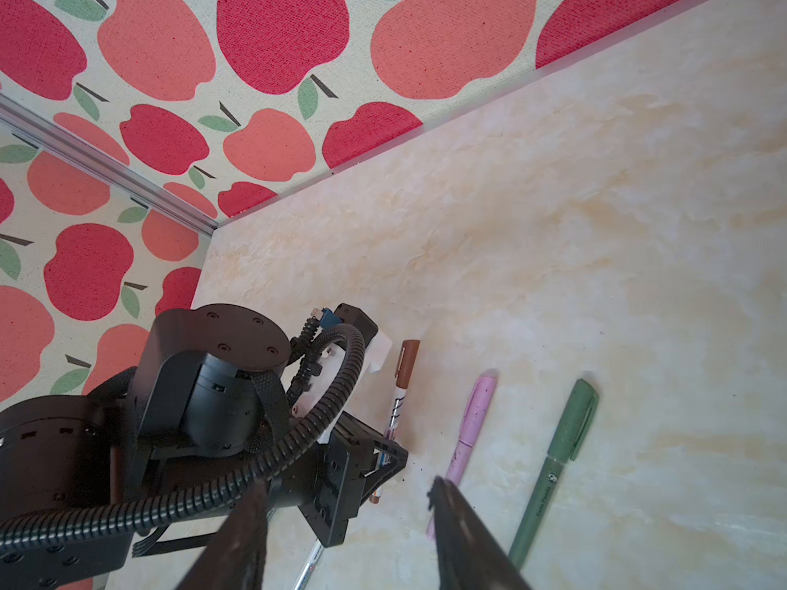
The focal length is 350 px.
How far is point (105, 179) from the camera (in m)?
0.738
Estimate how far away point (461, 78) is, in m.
0.449
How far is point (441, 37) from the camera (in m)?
0.411
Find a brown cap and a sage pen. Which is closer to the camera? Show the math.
Brown cap: at (408, 352), depth ≈ 34.1 cm
Sage pen: at (575, 422), depth ≈ 25.4 cm
Comparison: 25.4 < 34.1
Closer: sage pen
